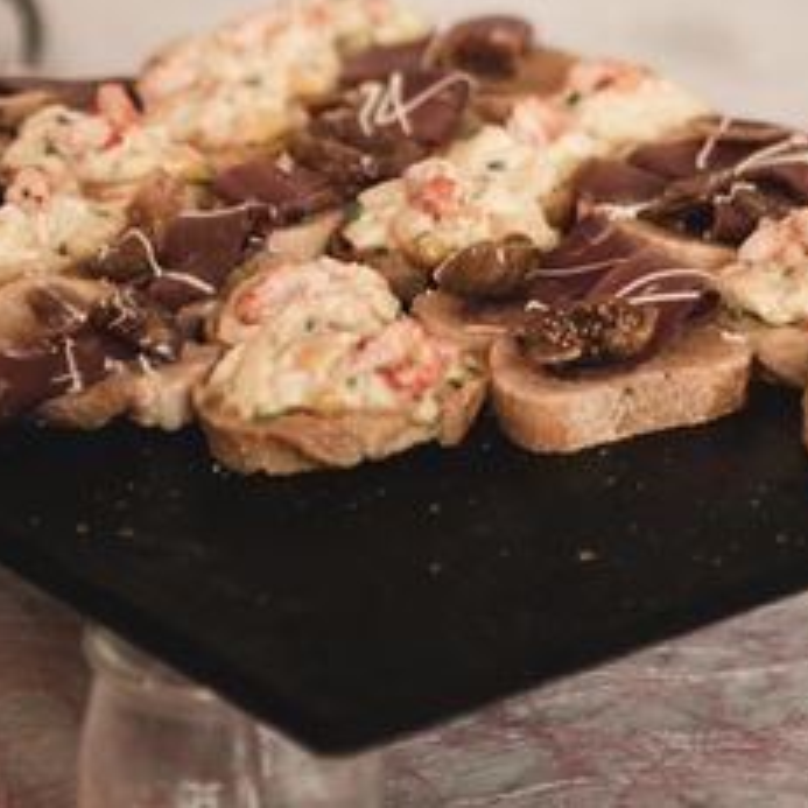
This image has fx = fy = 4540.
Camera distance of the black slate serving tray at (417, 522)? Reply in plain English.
Close to 94.2cm.

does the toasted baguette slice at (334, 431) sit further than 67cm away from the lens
yes

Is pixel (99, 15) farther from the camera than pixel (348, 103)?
yes

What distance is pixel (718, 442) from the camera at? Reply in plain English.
It's roughly 97.8cm from the lens.

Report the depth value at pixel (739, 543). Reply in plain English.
Approximately 93.1cm.

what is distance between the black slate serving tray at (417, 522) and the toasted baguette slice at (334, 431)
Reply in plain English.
Approximately 2.8cm.

